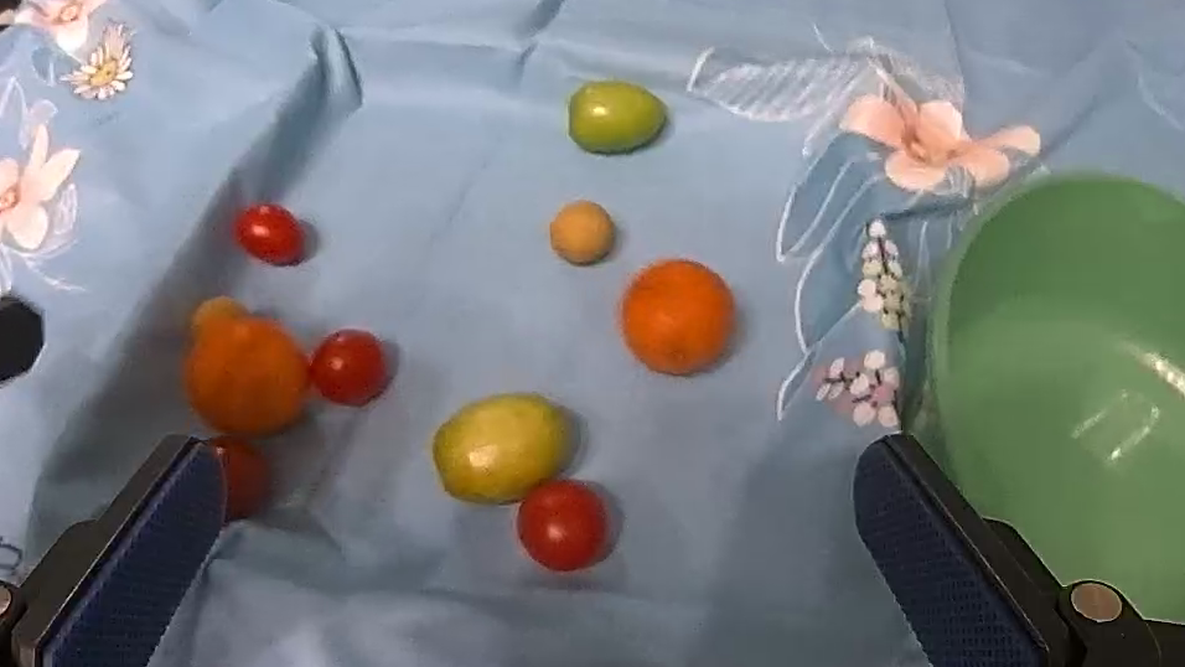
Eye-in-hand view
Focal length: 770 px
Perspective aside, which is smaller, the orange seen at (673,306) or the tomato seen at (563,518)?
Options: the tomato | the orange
the tomato
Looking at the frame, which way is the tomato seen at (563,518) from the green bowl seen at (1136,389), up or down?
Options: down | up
down
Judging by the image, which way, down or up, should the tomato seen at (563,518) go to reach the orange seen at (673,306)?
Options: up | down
up
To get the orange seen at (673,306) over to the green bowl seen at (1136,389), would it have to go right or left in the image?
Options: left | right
right
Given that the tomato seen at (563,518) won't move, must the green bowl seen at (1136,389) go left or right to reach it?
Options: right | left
left
